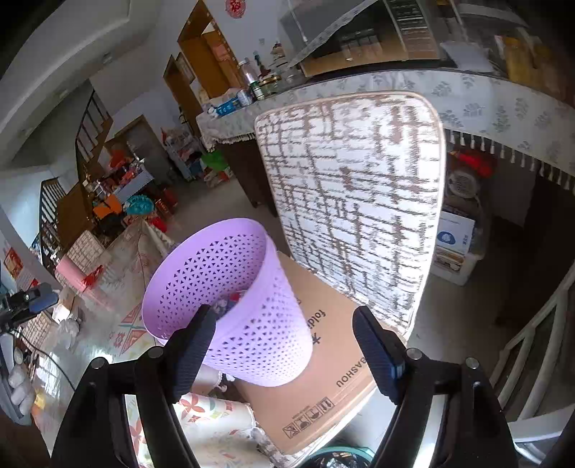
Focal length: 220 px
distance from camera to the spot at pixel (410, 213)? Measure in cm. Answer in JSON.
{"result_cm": 28.4}
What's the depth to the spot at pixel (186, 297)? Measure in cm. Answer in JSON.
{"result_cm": 36.0}
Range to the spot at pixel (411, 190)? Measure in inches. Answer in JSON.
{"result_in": 10.3}
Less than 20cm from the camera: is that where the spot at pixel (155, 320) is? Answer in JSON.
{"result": false}
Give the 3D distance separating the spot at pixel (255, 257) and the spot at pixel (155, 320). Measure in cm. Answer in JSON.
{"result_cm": 19.7}
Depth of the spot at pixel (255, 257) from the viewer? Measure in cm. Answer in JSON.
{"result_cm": 37.8}
